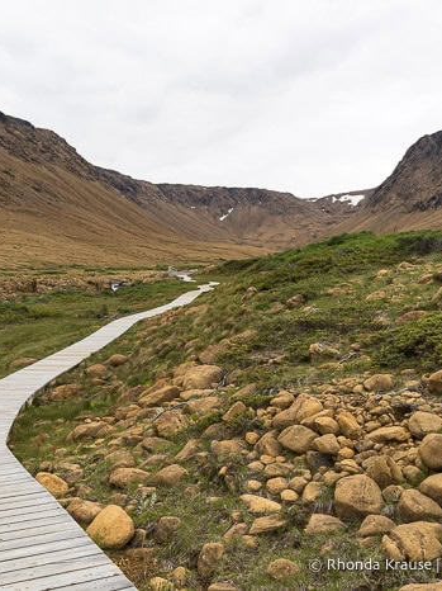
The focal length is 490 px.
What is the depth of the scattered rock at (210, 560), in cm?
501.2
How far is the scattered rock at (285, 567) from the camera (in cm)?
455.5
